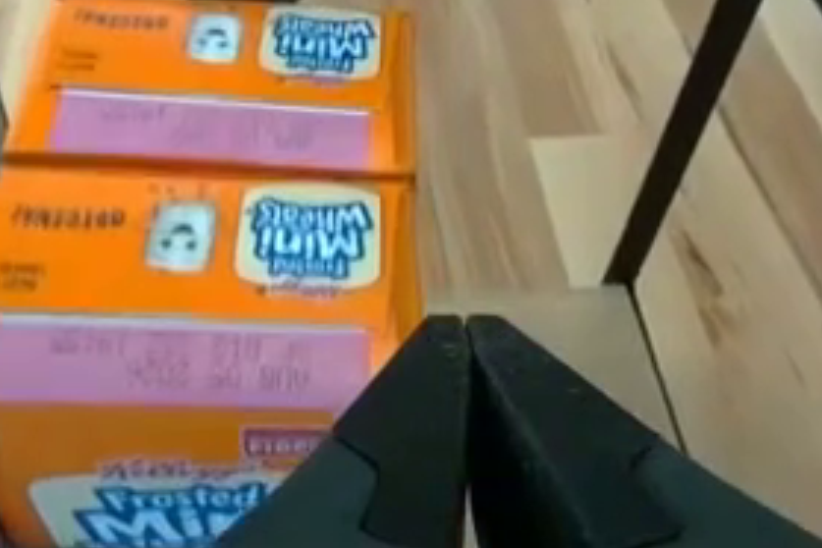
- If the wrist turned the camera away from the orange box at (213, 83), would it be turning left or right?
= right
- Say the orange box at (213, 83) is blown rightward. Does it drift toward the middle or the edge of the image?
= the middle
